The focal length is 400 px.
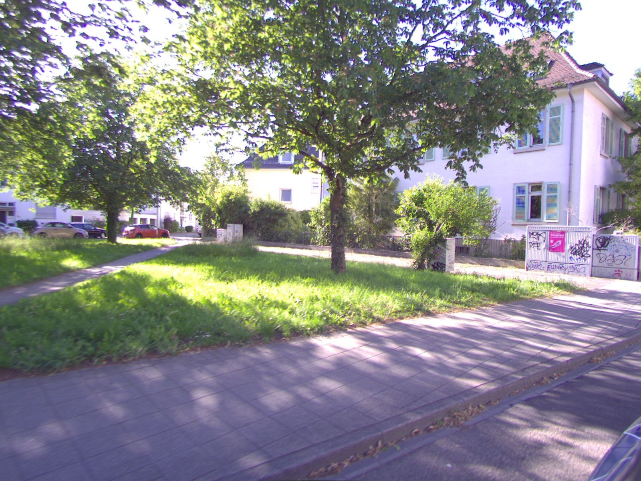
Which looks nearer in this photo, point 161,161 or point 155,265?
point 155,265

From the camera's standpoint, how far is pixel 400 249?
64.4 ft

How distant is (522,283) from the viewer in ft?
32.8

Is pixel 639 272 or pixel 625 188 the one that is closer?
pixel 639 272

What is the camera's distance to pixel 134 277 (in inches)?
352

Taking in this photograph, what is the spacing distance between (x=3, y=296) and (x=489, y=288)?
31.4 feet

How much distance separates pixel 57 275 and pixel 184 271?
3.21 metres

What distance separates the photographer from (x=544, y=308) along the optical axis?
7302 millimetres

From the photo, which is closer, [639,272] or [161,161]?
[639,272]

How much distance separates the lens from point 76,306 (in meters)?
5.68

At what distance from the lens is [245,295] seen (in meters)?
7.66

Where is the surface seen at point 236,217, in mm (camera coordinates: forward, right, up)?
(30502, -6421, 1674)

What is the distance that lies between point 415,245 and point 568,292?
4.52 metres

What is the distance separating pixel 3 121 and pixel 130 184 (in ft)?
41.6

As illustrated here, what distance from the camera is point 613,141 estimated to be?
19.8 metres

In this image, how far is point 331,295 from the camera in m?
6.91

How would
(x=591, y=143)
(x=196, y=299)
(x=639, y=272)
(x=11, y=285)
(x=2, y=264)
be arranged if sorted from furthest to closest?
1. (x=591, y=143)
2. (x=639, y=272)
3. (x=2, y=264)
4. (x=11, y=285)
5. (x=196, y=299)

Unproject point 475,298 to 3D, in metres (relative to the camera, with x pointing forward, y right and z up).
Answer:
(7.94, 3.07, -1.10)

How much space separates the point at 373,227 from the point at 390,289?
15481 millimetres

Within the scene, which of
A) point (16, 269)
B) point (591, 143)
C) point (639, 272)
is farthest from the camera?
point (591, 143)

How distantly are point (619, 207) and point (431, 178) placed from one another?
30.2 ft

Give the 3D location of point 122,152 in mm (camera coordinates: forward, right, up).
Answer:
(24525, -12273, 5251)

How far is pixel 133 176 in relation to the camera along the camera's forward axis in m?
26.5
